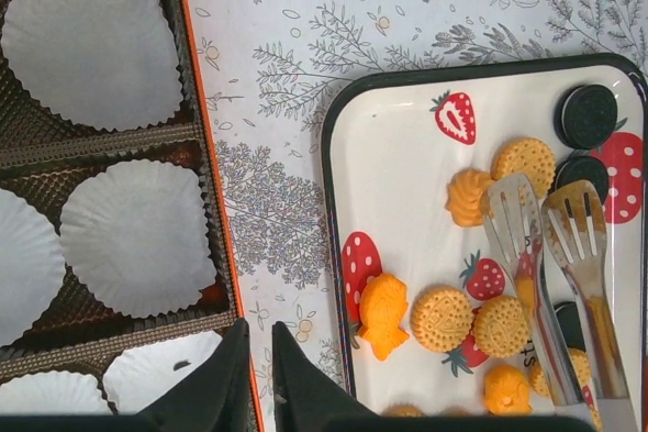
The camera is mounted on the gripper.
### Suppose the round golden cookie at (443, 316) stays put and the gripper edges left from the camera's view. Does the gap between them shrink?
no

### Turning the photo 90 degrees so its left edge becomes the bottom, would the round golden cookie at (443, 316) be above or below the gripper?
above

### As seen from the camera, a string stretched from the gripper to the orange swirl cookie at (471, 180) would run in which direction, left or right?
right

